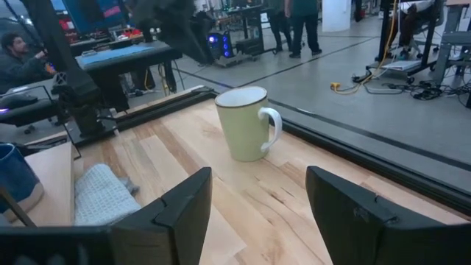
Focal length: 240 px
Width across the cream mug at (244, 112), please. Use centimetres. 10.1 cm.
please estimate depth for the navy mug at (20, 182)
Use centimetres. 33.4 cm.
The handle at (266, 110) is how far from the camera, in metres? 0.393 m.
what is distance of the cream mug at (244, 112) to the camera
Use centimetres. 38.9 cm.
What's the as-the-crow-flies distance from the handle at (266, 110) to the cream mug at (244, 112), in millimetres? 35 mm.
